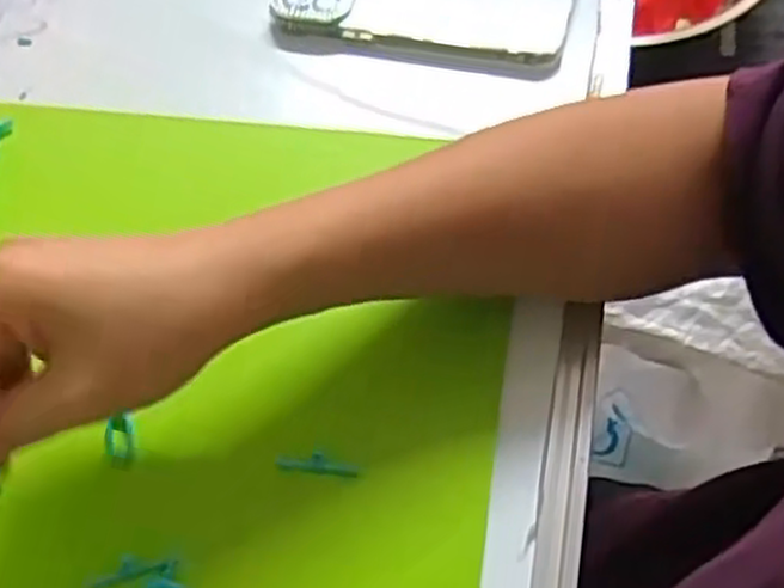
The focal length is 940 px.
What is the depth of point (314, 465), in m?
0.385
